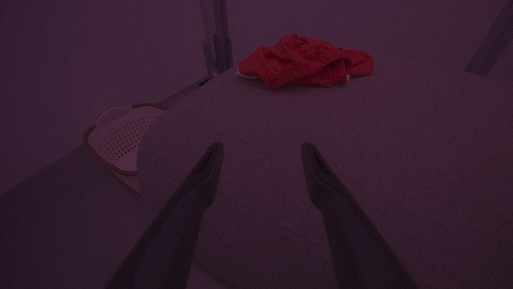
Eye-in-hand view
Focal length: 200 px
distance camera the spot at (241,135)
The spot at (241,135) sits about 9.0 in away.

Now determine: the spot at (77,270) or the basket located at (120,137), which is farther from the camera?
The farther one is the basket located at (120,137).

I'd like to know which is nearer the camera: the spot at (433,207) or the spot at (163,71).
It looks like the spot at (433,207) is nearer.

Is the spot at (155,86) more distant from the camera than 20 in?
yes

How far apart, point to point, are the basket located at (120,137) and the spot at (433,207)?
Looks like 27.6 in.

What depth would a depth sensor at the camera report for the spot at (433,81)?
Somewhere near 12.0 in.

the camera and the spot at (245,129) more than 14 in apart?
no

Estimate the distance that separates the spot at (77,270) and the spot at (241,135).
Roughly 16.6 in in a straight line.

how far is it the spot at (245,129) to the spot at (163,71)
Estimated: 24.6 in.

